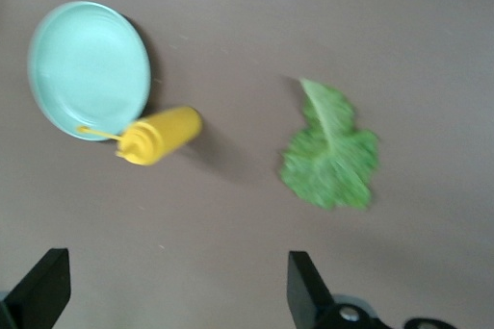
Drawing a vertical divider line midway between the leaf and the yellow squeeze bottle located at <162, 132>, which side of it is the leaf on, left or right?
Right

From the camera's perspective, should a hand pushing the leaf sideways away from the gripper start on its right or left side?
Left

